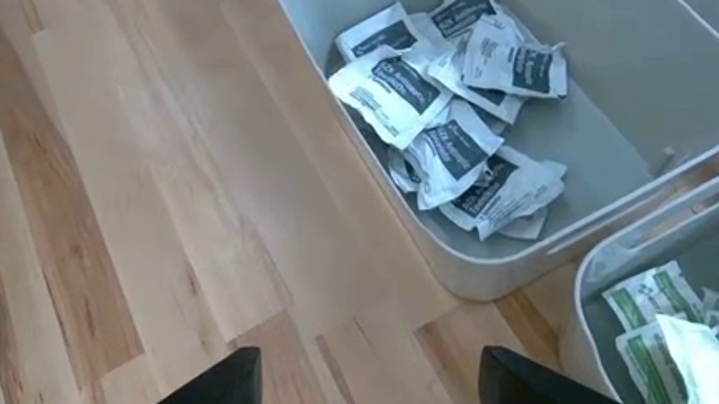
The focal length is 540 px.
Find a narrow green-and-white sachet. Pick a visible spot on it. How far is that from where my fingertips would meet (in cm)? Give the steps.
Where the fingertips would meet: at (379, 365), depth ≈ 10.9 cm
Narrow green-and-white sachet: at (653, 293), depth ≈ 23.0 cm
Ahead = object depth − fingertip depth = 23.0 − 10.9 = 12.1 cm
Right of the fingertips ≈ 12.9 cm
Down from the fingertips ≈ -1.0 cm
Total distance = √(ahead² + right² + down²) = √(12.1² + 12.9² + (-1.0)²) = 17.7 cm
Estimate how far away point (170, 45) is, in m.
0.377
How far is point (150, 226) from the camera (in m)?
0.330
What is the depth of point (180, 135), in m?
0.349
